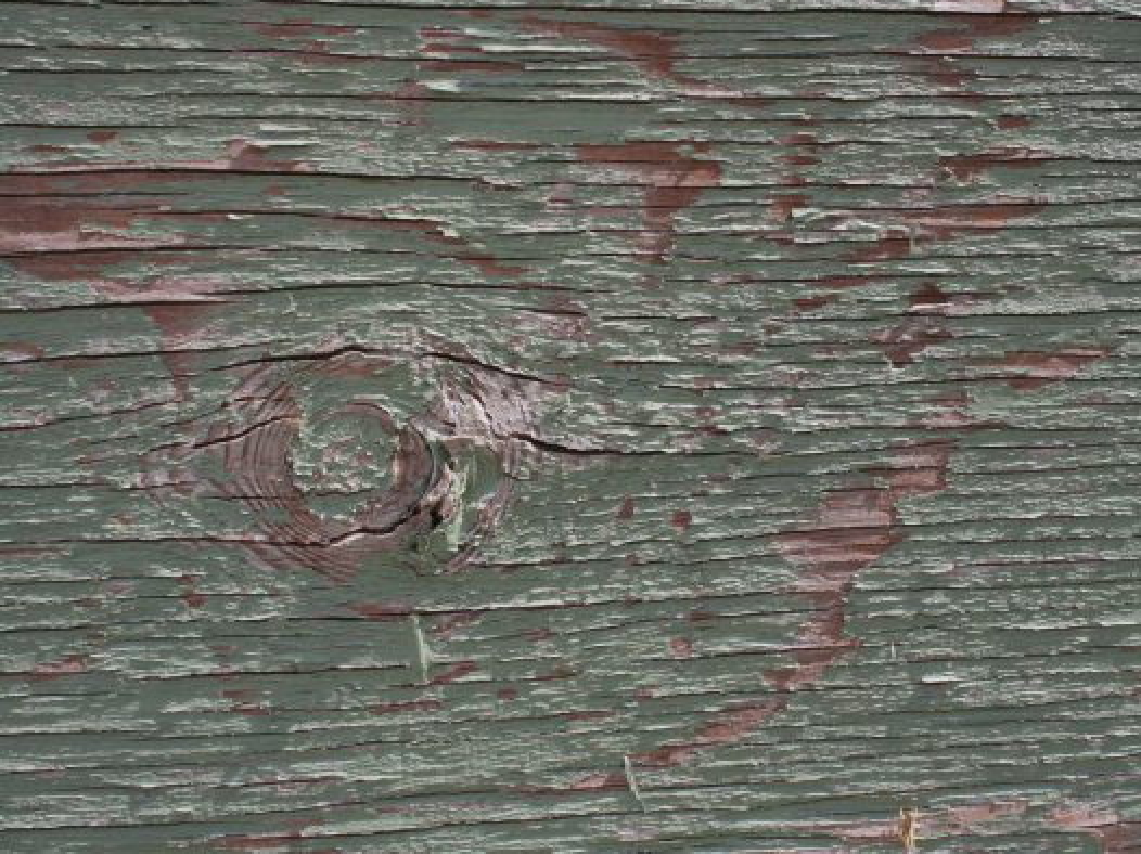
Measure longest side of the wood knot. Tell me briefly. Somewhere around 5.2 cm.
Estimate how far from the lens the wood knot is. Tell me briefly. Around 37.1 cm.
